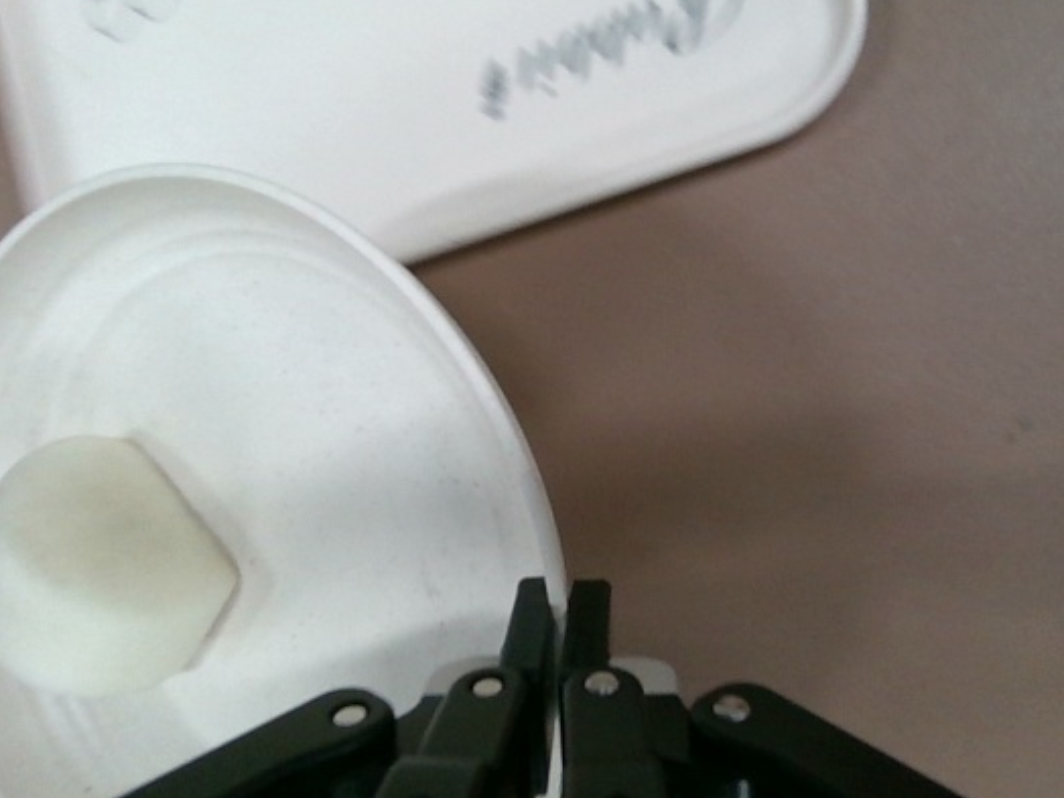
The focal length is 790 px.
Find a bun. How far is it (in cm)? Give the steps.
Position in the image: (96, 555)
Opposite edges: (4, 475), (169, 676)
Apparent size = √((169 - 4)² + (676 - 475)²) = 260 px
Actual size ≈ 6.7 cm
Distance from the camera = focal length · actual size / apparent size = 790 · 6.7 / 260 = 20.4 cm
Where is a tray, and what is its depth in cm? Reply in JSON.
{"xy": [470, 11], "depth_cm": 24.6}
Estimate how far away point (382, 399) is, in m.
0.187
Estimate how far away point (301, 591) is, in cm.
20.4
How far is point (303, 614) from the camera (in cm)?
20.5
